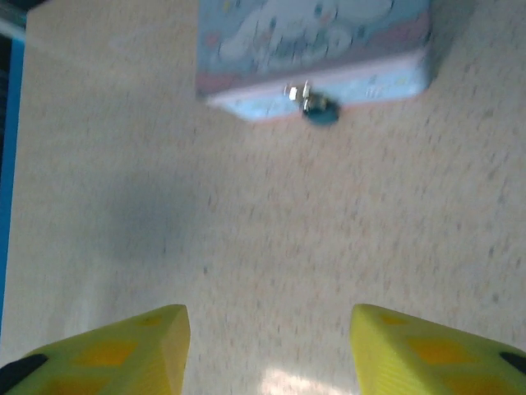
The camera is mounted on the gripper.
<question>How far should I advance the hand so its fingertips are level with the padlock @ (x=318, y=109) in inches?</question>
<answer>7.8 inches</answer>
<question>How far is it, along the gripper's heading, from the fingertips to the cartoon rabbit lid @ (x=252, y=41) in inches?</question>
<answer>7.9 inches</answer>
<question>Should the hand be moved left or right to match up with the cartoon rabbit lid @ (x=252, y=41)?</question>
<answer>left</answer>
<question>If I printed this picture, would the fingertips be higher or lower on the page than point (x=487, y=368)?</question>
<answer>higher</answer>
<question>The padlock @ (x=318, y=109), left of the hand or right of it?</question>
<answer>right</answer>
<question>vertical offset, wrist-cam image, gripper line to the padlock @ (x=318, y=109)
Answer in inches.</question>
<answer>up 0.9 inches</answer>
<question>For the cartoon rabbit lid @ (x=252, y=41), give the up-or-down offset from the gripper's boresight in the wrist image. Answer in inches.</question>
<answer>up 2.9 inches</answer>
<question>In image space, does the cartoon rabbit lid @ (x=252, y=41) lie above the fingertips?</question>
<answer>yes</answer>
